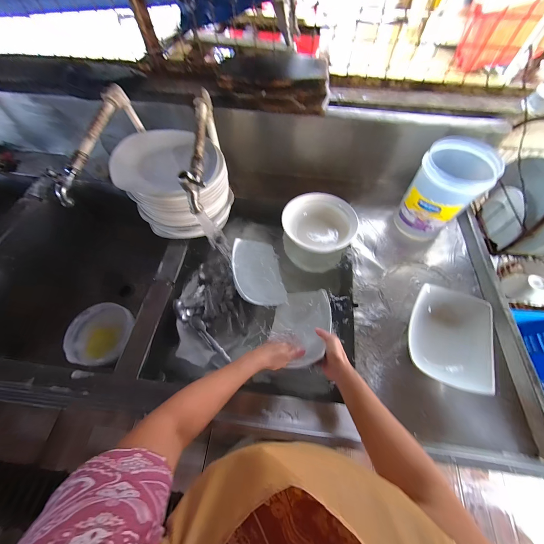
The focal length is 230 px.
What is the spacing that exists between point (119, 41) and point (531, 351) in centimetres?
248.5

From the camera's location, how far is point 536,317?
942mm

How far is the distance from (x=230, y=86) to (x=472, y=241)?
0.817 metres

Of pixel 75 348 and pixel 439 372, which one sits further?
pixel 75 348

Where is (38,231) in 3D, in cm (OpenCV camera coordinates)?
(-79.6, -13.7, 79.3)

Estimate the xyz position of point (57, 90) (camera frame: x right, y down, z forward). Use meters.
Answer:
(-0.609, -0.515, 0.659)

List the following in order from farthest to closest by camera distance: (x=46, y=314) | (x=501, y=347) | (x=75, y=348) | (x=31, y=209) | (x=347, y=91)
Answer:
1. (x=46, y=314)
2. (x=31, y=209)
3. (x=347, y=91)
4. (x=75, y=348)
5. (x=501, y=347)

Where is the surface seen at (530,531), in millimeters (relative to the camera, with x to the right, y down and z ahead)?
(1133, 1139, 1019)

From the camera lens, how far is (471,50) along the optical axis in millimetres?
1839

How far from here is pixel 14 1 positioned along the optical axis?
0.619 m

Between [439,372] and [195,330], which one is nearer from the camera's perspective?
[439,372]

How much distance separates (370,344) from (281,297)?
0.253m

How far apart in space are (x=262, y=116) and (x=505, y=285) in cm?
111.9

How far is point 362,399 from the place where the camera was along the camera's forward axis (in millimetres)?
424

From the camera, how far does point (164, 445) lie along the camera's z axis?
314 mm

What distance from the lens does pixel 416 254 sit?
0.696 meters

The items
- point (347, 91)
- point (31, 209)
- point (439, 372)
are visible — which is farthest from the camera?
point (31, 209)

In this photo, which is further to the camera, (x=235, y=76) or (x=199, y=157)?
(x=235, y=76)

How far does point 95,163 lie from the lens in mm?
822

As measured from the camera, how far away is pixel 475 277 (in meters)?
0.641

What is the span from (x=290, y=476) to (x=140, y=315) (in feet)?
1.837

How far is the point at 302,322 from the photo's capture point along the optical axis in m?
0.610

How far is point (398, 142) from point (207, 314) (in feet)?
2.614
